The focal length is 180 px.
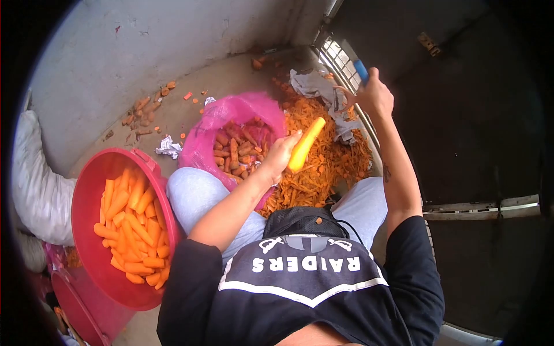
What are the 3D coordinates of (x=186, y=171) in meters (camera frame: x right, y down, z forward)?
(-0.213, -0.022, 0.347)

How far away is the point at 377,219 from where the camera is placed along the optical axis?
51.0cm

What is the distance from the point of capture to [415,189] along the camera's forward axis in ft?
0.912

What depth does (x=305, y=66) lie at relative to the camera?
3.711 feet

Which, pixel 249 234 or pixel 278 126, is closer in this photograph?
pixel 249 234

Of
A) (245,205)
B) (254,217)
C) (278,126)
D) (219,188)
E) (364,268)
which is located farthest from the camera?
(278,126)

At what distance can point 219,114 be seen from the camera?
0.576 metres

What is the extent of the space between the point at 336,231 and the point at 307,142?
0.727 ft

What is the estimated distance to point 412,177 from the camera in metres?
0.285

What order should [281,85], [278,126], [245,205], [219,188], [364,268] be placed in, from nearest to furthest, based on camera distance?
[364,268] → [245,205] → [219,188] → [278,126] → [281,85]

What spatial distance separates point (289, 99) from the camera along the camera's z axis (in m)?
1.007

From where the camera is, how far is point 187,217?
0.337m

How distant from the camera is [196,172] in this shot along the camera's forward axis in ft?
1.186

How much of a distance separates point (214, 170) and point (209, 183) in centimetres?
27.2

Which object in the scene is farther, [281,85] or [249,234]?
[281,85]

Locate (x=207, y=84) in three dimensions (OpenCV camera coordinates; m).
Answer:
(-0.476, -0.613, 0.917)

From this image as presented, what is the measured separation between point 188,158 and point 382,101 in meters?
0.612

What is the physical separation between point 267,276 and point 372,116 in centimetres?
36.2

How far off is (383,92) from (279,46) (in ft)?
3.917

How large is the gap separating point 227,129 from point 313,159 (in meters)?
0.467

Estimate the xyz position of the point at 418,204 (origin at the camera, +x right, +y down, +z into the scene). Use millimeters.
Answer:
(271, 47, 276)

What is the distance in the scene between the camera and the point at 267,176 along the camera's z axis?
1.076ft
